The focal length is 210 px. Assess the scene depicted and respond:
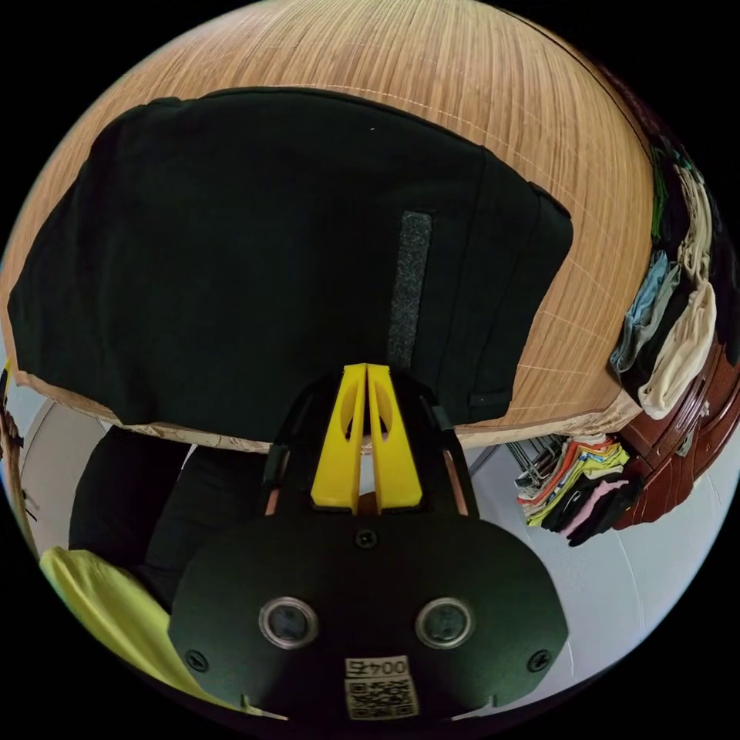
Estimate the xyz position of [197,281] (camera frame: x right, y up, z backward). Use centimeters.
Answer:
(-12.0, 6.5, -11.0)

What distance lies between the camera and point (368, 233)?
0.118m

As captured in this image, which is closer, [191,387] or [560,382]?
[191,387]

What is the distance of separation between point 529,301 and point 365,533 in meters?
0.207

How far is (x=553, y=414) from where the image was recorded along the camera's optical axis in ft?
1.056

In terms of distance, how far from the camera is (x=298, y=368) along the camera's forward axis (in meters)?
0.160

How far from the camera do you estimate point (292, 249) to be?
0.377ft

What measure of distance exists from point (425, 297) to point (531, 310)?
4.22 inches

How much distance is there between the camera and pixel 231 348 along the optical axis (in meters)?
0.140

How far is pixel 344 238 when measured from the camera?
11.8 centimetres

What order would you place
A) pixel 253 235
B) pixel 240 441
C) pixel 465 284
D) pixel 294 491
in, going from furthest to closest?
pixel 240 441 → pixel 465 284 → pixel 253 235 → pixel 294 491

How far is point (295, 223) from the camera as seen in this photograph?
0.349ft

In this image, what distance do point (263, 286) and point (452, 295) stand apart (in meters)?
0.134

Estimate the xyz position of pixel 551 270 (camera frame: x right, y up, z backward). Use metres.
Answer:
(0.156, 0.092, -0.133)

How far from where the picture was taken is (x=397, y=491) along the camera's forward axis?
63 millimetres

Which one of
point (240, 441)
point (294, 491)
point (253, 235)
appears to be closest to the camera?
point (294, 491)

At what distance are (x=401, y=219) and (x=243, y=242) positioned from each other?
10.2cm

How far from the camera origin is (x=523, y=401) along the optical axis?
0.881 ft

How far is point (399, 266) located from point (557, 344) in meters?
0.248

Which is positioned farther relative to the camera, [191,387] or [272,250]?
[191,387]

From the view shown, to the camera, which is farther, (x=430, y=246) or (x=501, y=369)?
(x=501, y=369)

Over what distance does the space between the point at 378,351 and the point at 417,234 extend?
0.292 feet

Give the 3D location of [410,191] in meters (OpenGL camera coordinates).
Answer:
(0.025, 0.116, -0.105)
